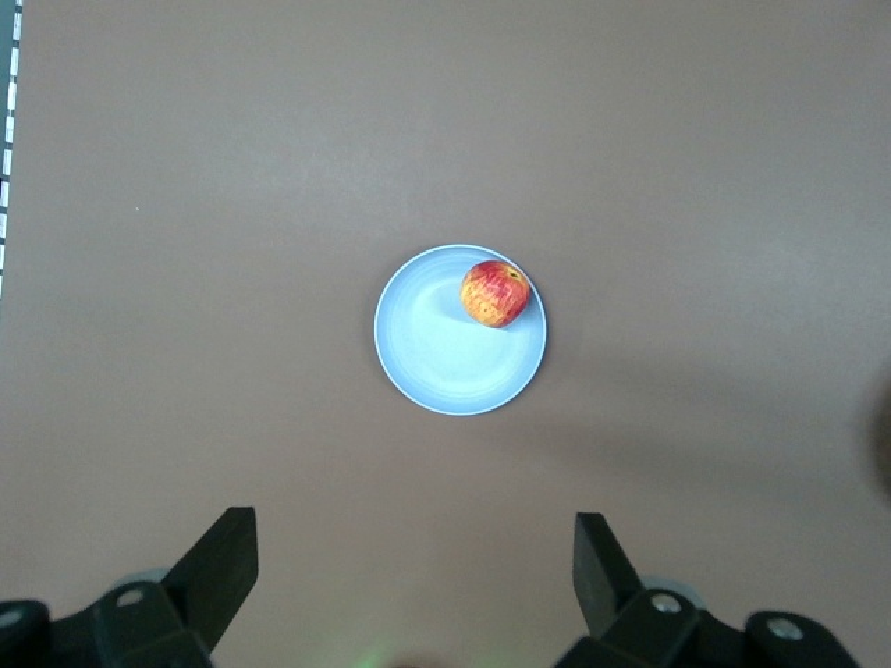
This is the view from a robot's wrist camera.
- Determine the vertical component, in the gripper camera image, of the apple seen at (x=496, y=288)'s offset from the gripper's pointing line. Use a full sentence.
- In the tool frame, the up-or-down offset from the tool line to the apple seen at (x=496, y=288) is 0.08 metres up.
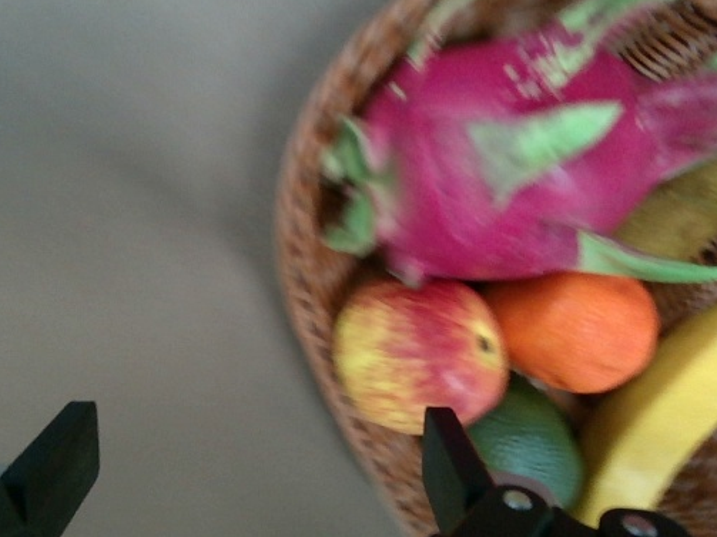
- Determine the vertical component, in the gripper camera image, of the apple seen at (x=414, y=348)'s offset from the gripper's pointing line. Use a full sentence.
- In the tool frame, the up-or-down offset from the tool line to the apple seen at (x=414, y=348) is 0.01 metres up.
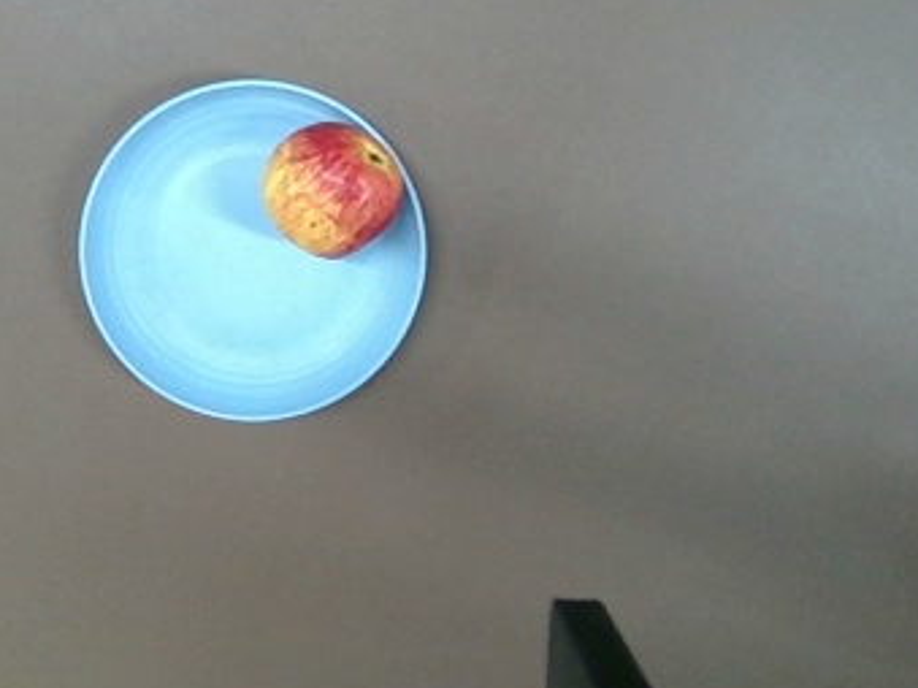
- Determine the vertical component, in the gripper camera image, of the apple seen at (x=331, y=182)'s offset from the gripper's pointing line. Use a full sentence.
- In the tool frame, the up-or-down offset from the tool line to the apple seen at (x=331, y=182) is 0.07 metres up.
